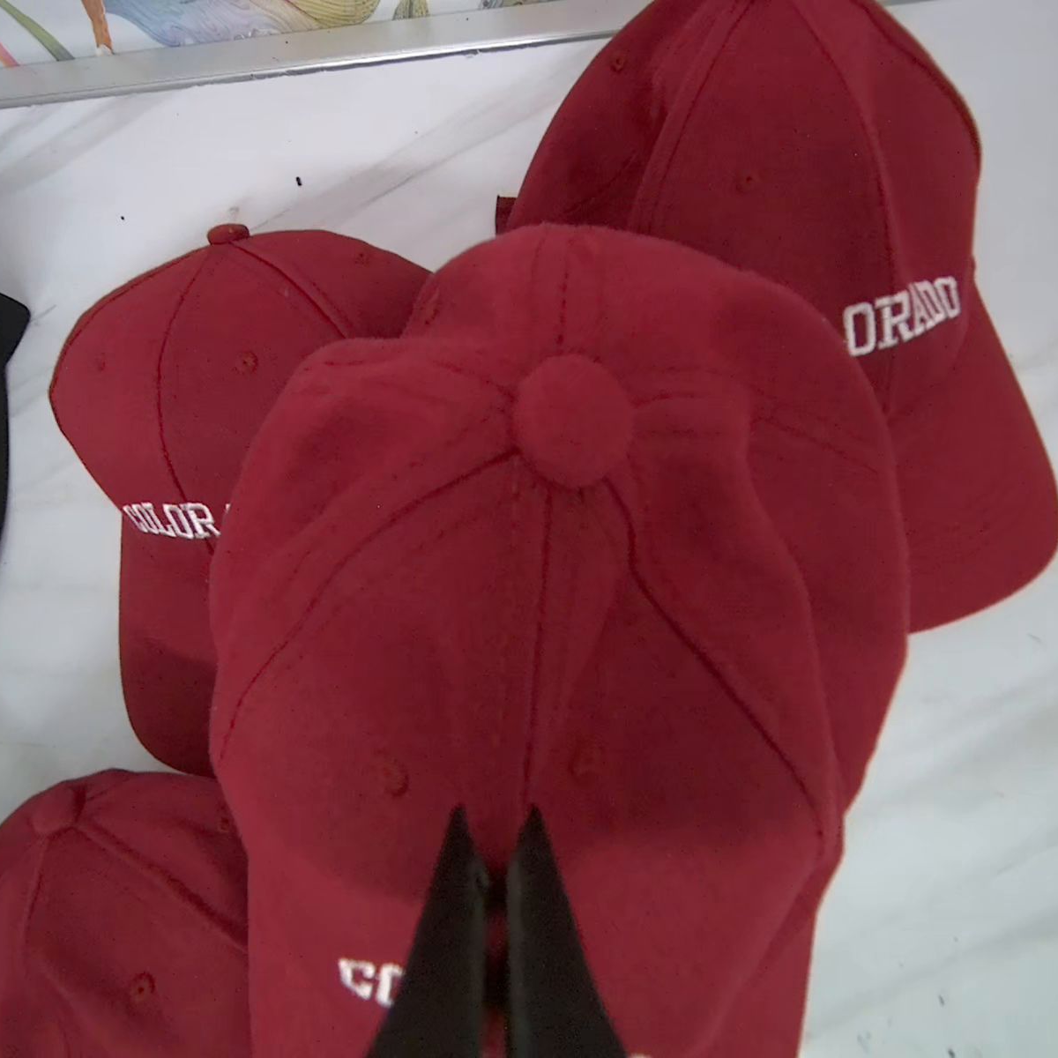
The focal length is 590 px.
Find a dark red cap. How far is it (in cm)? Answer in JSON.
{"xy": [560, 563], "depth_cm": 8.7}
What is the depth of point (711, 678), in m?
0.09
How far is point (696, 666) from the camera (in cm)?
8.9
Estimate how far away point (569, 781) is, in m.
0.09
